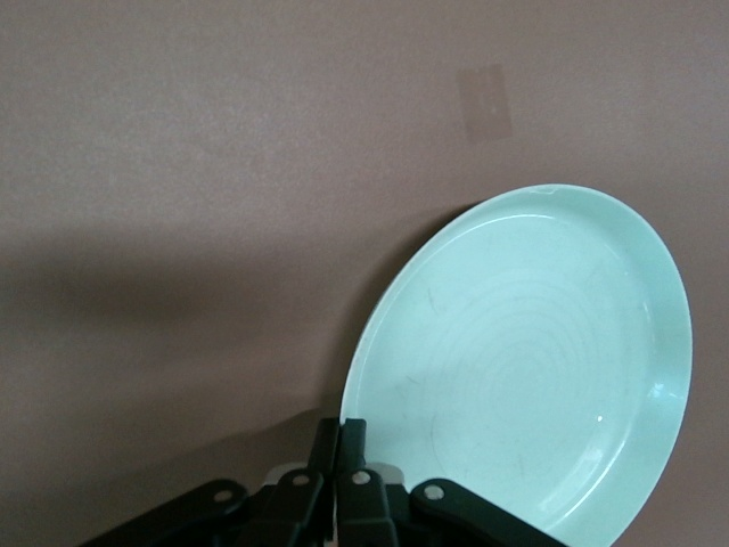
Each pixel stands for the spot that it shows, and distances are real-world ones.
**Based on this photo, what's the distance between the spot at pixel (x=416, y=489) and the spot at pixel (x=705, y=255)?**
~22.5 centimeters

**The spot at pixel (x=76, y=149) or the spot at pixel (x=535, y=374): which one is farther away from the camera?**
The spot at pixel (x=535, y=374) is the more distant one.

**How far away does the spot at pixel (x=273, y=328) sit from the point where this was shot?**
It's about 15.6 centimeters away.

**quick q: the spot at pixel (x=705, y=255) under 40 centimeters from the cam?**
yep

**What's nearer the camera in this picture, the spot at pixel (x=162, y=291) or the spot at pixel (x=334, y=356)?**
Closer: the spot at pixel (x=162, y=291)

